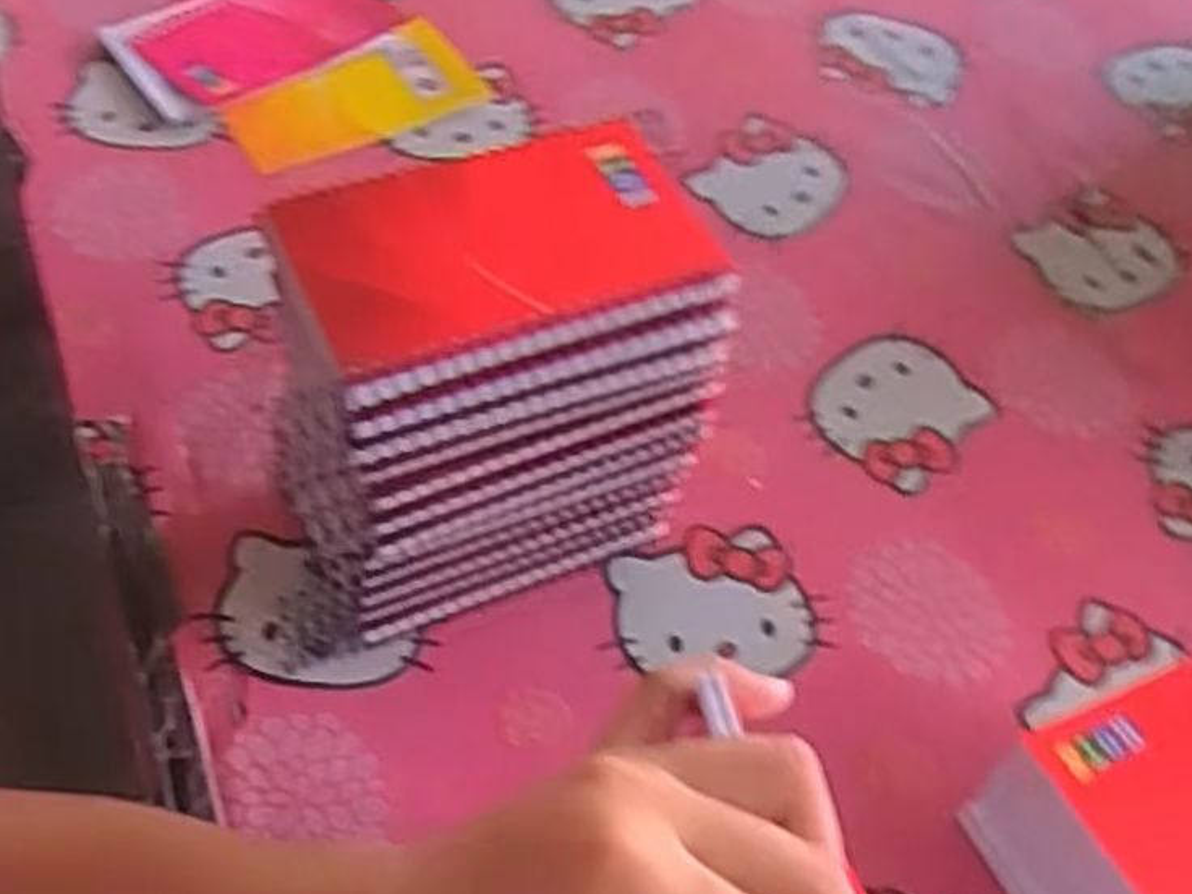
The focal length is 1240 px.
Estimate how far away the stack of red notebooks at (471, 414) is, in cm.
44.8
